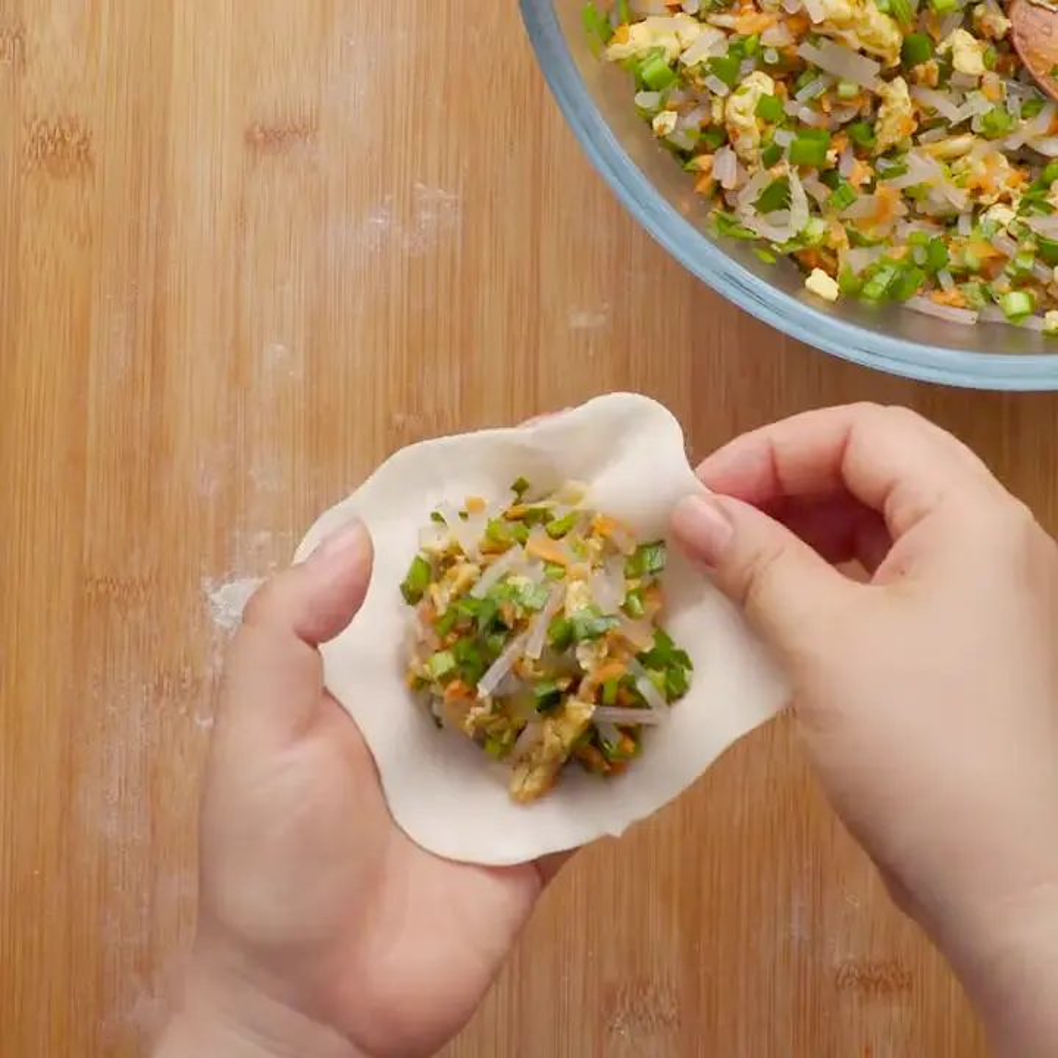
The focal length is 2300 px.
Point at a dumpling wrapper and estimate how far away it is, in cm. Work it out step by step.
Location: (451, 760)
Opposite edges: (500, 861), (579, 407)
Apparent span = √((579 - 500)² + (861 - 407)²) = 461 px
Actual span ≈ 10.3 cm
Depth = focal length × actual span / apparent span = 2300 × 10.3 / 461 = 51.4 cm
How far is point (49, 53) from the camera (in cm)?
55.7
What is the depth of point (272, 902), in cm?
48.2
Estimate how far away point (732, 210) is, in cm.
53.4
